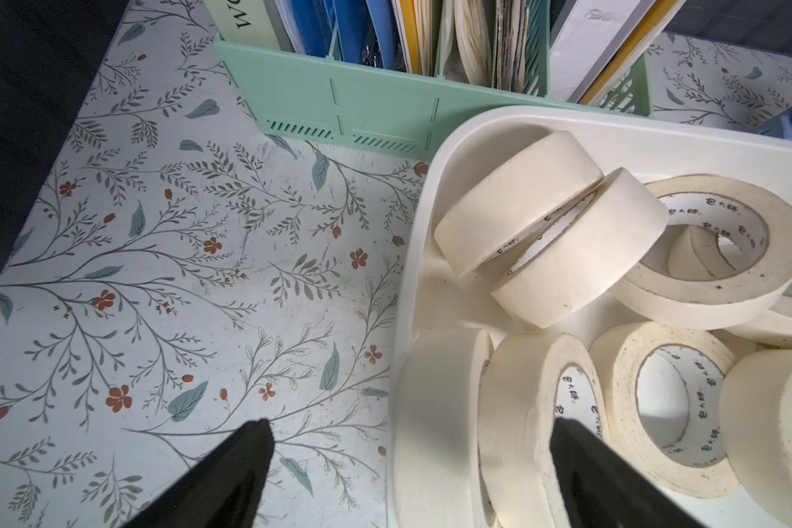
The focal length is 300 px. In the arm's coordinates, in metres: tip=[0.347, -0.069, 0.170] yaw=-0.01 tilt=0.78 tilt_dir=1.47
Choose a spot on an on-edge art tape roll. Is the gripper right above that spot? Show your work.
On-edge art tape roll: pixel (539, 380)
Where the gripper would land: (398, 411)
Offset right in the picture ≈ 0.077 m
Offset up in the picture ≈ 0.013 m
Picture right, in the arm's axes = (cos(yaw), sin(yaw)) = (cos(-0.01), sin(-0.01)) = (1.000, -0.010)
Picture up, in the arm's axes = (-sin(yaw), cos(yaw)) = (0.010, 1.000)
Move = offset right × picture right + offset up × picture up = 0.077 × (1.000, -0.010) + 0.013 × (0.010, 1.000) = (0.077, 0.012) m
Goal = tip + move = (0.347, -0.069) + (0.077, 0.012) = (0.424, -0.057) m
Distance to move = √(0.077² + 0.012²) = 0.078 m
Lined up (within 0.02 m)? 0.078 ≥ 0.02, so no
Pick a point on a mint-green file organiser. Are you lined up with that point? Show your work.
Mint-green file organiser: pixel (314, 98)
Where the gripper would land: (398, 411)
Offset right in the picture ≈ -0.066 m
Offset up in the picture ≈ 0.212 m
Picture right, in the arm's axes = (cos(yaw), sin(yaw)) = (cos(-0.01), sin(-0.01)) = (1.000, -0.010)
Picture up, in the arm's axes = (-sin(yaw), cos(yaw)) = (0.010, 1.000)
Move = offset right × picture right + offset up × picture up = -0.066 × (1.000, -0.010) + 0.212 × (0.010, 1.000) = (-0.064, 0.213) m
Goal = tip + move = (0.347, -0.069) + (-0.064, 0.213) = (0.283, 0.144) m
Distance to move = √((-0.064)² + 0.213²) = 0.222 m
Lined up (within 0.02 m)? 0.222 ≥ 0.02, so no
